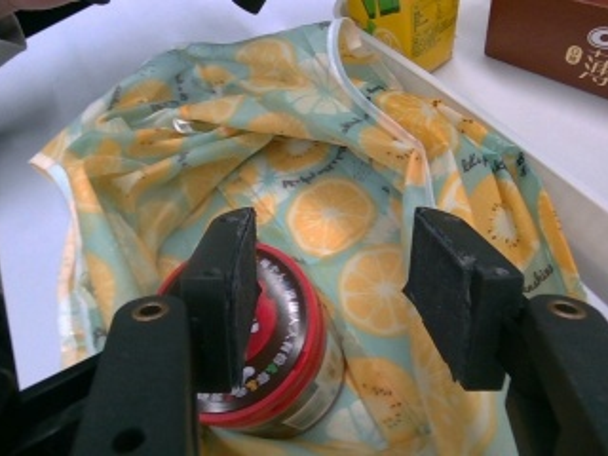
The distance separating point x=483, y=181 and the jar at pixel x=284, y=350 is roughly 12.1 cm.
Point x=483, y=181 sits 18.9 cm from the camera.
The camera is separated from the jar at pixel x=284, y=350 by 13.6 cm.
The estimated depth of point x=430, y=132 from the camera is 16.7 cm.
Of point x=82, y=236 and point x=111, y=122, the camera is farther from point x=111, y=122.
